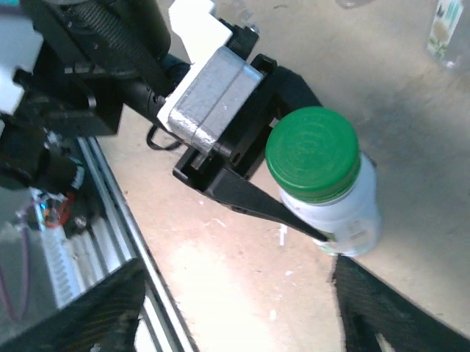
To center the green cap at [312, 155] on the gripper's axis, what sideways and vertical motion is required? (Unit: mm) Right by 29 mm and up by 26 mm
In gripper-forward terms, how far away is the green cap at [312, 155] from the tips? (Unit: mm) 38 mm
